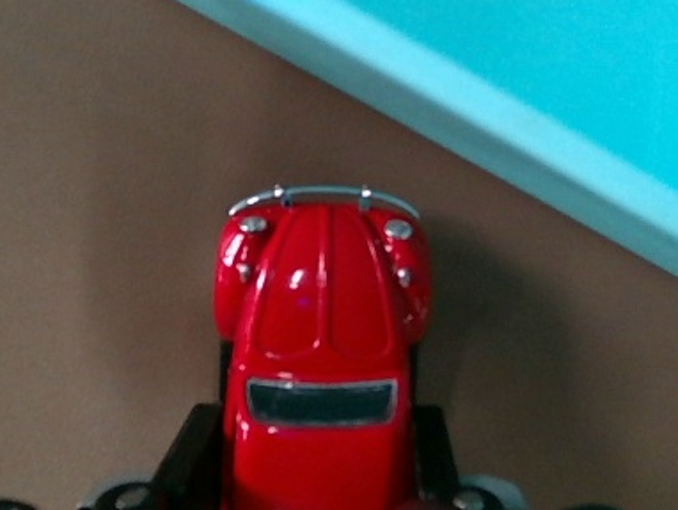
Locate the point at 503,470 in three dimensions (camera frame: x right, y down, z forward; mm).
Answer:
(40, 52, 172)

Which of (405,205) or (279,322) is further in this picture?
(405,205)

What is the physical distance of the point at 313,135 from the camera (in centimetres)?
15.8

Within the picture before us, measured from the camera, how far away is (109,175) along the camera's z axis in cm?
15.6

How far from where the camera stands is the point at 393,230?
0.144m

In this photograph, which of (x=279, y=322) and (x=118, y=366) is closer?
(x=279, y=322)

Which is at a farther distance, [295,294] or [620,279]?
[620,279]

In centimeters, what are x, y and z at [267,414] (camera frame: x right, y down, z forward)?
(-1.3, 3.0, 13.3)

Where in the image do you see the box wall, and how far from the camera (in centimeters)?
(503, 119), 15.4 centimeters

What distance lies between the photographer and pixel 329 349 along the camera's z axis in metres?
0.135

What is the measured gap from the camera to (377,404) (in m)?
0.133

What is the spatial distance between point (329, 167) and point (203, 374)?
0.056 m

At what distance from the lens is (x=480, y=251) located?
0.540 feet

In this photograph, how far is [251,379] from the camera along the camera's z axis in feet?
0.440

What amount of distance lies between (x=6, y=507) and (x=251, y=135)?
8.6 cm

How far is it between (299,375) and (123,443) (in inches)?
2.21

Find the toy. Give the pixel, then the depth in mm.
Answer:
(318,350), 134 mm

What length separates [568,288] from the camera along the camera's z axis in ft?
0.547

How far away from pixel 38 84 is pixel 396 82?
8.0cm
